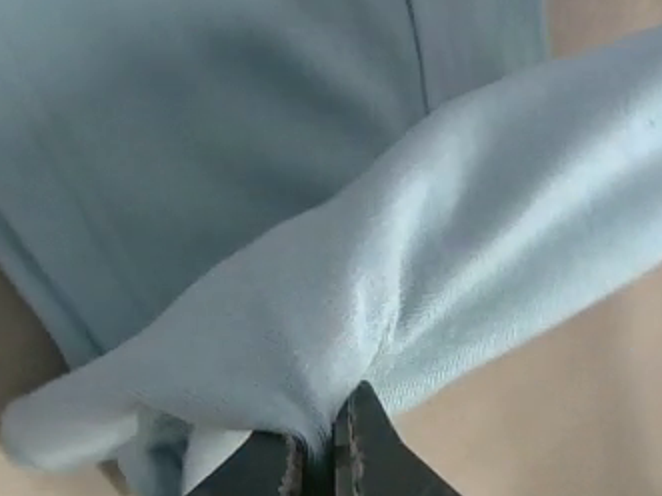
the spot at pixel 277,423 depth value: 0.114 metres
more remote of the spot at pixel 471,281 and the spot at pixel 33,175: The spot at pixel 33,175
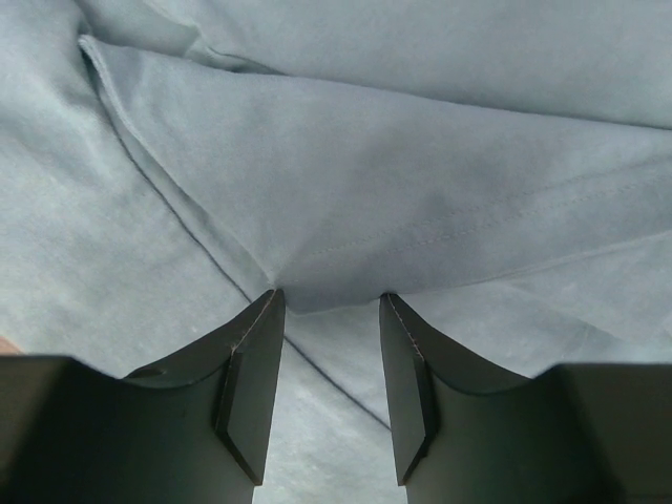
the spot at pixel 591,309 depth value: 0.155 metres
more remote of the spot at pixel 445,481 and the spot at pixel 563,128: The spot at pixel 563,128
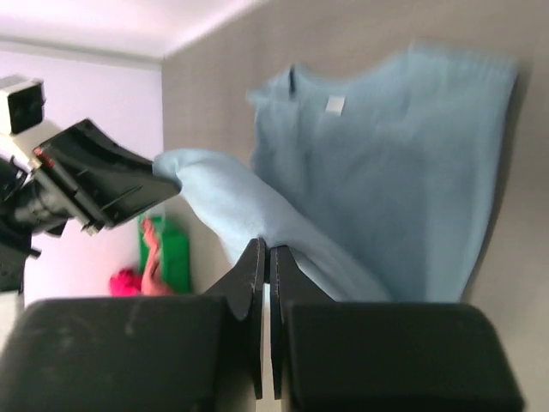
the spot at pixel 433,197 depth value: 0.236 metres
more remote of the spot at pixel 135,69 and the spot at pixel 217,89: The spot at pixel 135,69
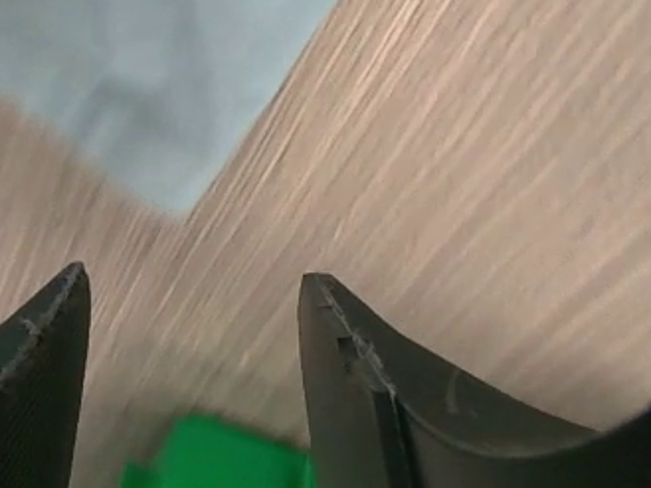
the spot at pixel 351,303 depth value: 0.126 metres
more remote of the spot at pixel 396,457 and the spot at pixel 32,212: The spot at pixel 32,212
